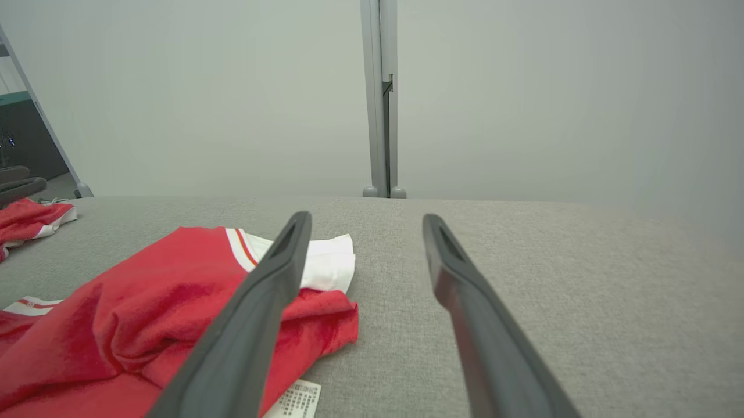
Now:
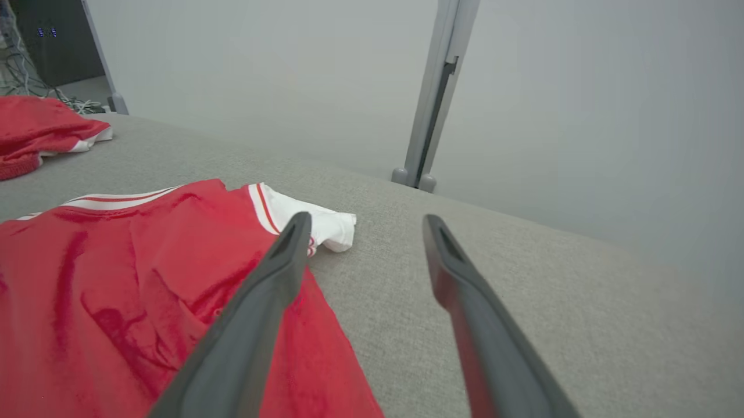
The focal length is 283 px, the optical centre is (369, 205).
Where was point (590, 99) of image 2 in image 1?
[518, 83]
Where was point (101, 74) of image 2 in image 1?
[65, 172]
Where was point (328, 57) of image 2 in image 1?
[276, 103]
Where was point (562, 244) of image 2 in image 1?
[524, 211]
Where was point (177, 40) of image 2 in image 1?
[132, 120]
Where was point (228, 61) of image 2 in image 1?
[184, 127]
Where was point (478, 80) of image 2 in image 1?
[415, 91]
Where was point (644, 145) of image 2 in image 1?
[579, 110]
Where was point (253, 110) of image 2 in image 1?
[217, 168]
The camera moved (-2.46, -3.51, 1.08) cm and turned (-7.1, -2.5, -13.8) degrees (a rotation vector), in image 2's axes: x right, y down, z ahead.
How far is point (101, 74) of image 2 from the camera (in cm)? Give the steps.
In image 1: (65, 172)
Lens distortion: too large to triangulate
Depth by eye ≈ 170.6 cm
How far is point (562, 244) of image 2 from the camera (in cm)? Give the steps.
In image 1: (524, 211)
Lens distortion: small
With the camera's turn undone = (524, 211) rotated by (7.1, 2.5, 13.8) degrees = (538, 215)
Shift in y = 215 − 244 = -29 px
Pixels from centre = 215 − 205 = 10 px
Depth = (focal length × move down − pixels from centre × move ahead) ÷ shift = (283 × (-3.51) − 10 × 1.08) ÷ (-29) = (-993.33 − 10.8) ÷ (-29) = -1004.13 ÷ (-29) = 34.6 cm
